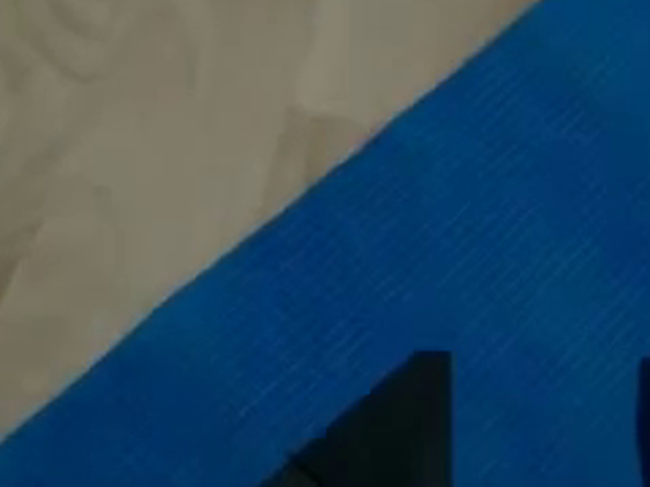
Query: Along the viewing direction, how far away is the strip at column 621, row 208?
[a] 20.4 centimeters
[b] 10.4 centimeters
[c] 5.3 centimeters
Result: [a] 20.4 centimeters
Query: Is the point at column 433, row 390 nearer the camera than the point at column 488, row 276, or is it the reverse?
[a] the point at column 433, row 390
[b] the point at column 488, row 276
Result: [a] the point at column 433, row 390
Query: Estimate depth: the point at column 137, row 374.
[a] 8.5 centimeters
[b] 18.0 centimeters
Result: [b] 18.0 centimeters
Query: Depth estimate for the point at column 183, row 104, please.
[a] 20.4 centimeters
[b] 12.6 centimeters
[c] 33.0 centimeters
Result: [a] 20.4 centimeters
